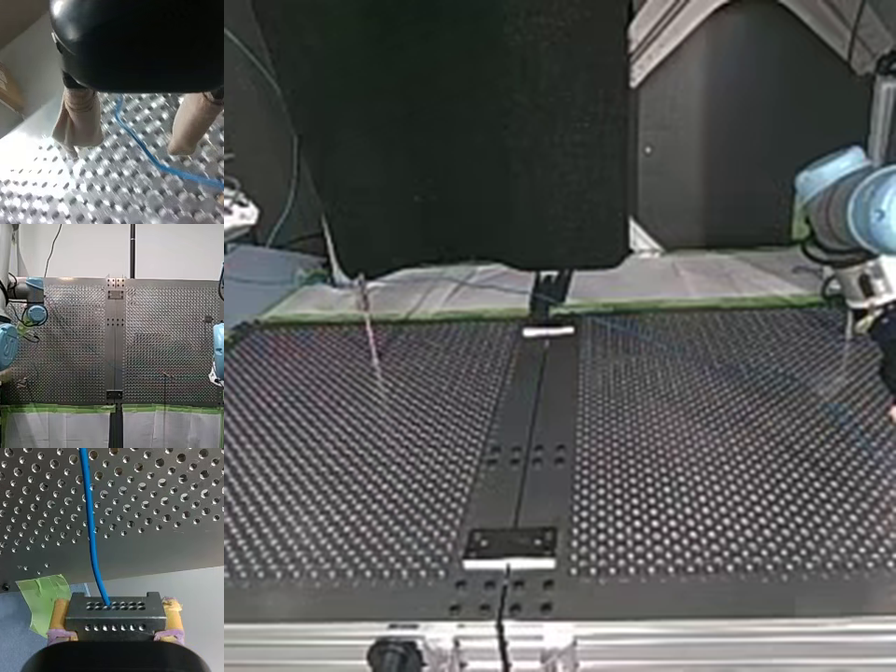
closer to camera (the spot at x=53, y=77 vs the spot at x=105, y=149): the spot at x=105, y=149
nearest pick (the spot at x=147, y=161, the spot at x=2, y=185): the spot at x=147, y=161
the spot at x=26, y=10 z distance from camera: 227.8 cm
the spot at x=127, y=200 depth: 22.8 cm
